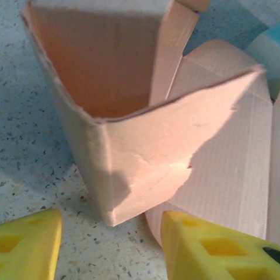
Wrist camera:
For alignment with the paper box seen at <155, 157>, the direction of travel is right.
Per the wrist feed, pointing the jaws at the paper box seen at <155, 157> needs a move up.
